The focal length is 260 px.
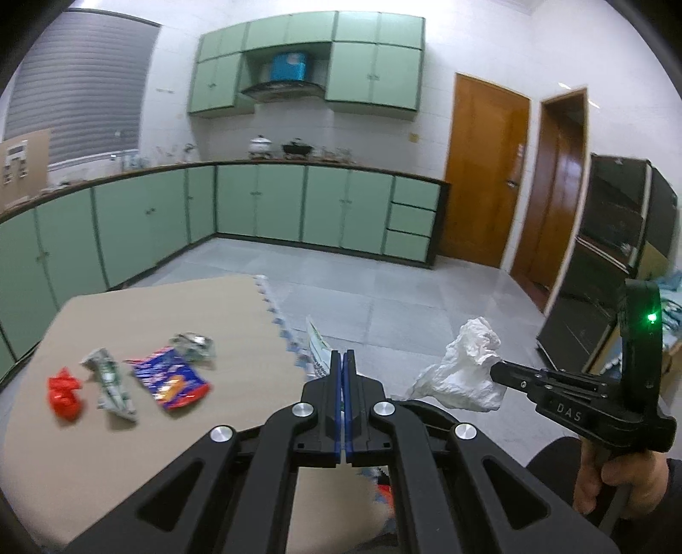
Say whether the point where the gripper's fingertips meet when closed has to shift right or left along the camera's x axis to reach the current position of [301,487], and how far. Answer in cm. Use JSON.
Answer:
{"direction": "left", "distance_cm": 4.0}

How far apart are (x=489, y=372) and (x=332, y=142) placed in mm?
2640

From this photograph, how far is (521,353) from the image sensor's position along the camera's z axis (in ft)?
4.015

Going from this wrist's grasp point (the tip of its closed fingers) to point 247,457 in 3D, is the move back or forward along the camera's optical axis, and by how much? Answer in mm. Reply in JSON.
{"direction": "back", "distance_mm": 67}

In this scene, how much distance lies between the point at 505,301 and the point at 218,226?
2.731 metres

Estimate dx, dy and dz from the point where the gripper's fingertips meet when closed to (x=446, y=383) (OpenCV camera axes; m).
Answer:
(0.100, 0.054, 0.090)

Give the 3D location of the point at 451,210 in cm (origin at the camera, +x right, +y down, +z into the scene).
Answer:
(113.2, -81.7, 241.5)

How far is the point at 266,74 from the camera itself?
6.720ft

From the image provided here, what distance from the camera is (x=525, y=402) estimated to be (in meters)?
0.897

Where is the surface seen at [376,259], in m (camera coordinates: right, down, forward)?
(0.311, -0.268, 2.254)

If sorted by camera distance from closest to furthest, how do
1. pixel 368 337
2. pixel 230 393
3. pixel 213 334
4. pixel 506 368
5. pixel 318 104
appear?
pixel 506 368, pixel 230 393, pixel 213 334, pixel 368 337, pixel 318 104

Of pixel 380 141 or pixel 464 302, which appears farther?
pixel 380 141

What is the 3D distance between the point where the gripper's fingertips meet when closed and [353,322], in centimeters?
125.8

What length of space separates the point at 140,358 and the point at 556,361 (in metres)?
1.670

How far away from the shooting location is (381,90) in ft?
5.505

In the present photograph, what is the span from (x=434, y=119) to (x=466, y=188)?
2.521 feet

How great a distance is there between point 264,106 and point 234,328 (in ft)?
9.239

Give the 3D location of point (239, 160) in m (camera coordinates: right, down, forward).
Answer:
(-0.937, -1.197, 2.075)

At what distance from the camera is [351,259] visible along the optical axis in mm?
2197

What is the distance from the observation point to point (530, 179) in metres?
2.006

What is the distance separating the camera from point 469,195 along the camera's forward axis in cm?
231.6

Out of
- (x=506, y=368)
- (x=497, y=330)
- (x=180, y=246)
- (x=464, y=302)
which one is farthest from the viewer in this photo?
(x=180, y=246)

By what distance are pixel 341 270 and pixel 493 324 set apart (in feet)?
3.818

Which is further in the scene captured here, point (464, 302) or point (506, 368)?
point (464, 302)

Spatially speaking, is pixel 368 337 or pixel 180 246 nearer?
pixel 368 337

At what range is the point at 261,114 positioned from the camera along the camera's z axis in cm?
227.6

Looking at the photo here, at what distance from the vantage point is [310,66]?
6.253 ft
